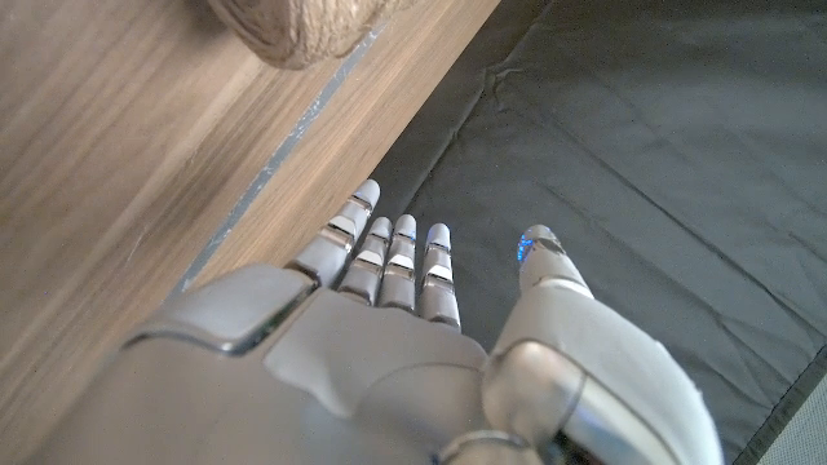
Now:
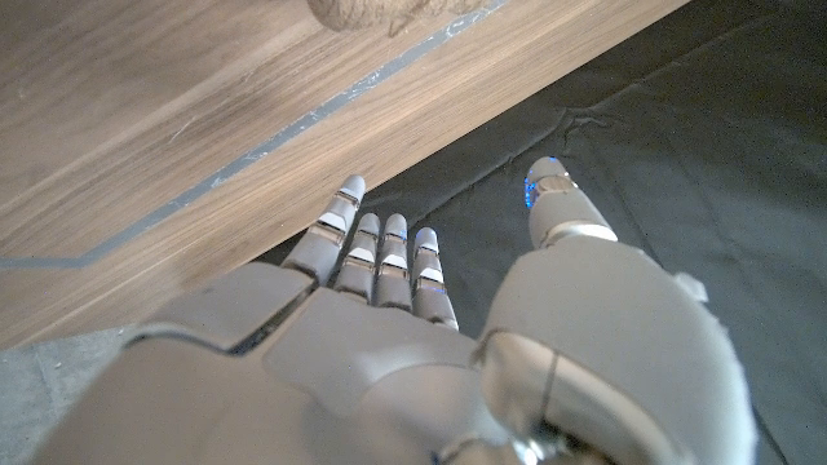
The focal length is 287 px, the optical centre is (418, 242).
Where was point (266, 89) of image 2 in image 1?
[215, 163]
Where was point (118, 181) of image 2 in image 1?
[77, 337]
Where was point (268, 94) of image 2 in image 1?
[217, 168]
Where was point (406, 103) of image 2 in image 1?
[349, 121]
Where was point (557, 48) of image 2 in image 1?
[461, 15]
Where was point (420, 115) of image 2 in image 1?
[364, 127]
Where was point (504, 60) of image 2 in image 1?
[422, 43]
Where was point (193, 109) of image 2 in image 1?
[142, 218]
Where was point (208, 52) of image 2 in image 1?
[145, 148]
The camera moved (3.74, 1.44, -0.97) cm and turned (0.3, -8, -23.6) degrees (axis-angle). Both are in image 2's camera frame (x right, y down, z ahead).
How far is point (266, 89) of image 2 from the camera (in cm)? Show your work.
In image 1: (215, 163)
Lens distortion: small, but non-square pixels can throw off triangulation
Depth by eye ≈ 21.9 cm
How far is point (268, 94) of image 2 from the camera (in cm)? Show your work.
In image 1: (217, 168)
Lens distortion: small, but non-square pixels can throw off triangulation
Depth by eye ≈ 22.4 cm
